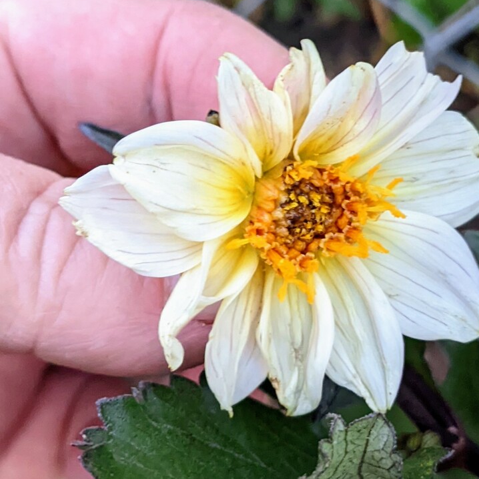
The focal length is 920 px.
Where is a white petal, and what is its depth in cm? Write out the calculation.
Position in the image: (363, 334)
Edge pixels: (343, 257), (382, 411)
Size in pixels = √((382 - 343)² + (411 - 257)²) = 159 px
Physical size ≈ 2.1 cm
Distance from the camera = focal length × physical size / size in pixels = 920 × 2.1 / 159 = 12.2 cm
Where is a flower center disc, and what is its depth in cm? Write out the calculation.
Position in the image: (312, 218)
Edge pixels: (231, 243), (400, 181)
Size in pixels = √((400 - 231)² + (243 - 181)²) = 180 px
Physical size ≈ 2.3 cm
Distance from the camera = focal length × physical size / size in pixels = 920 × 2.3 / 180 = 11.8 cm
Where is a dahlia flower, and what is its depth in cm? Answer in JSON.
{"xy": [303, 223], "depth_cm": 12.0}
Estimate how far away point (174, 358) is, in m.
0.108
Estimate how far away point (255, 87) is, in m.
0.108
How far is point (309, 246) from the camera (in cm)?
12.1
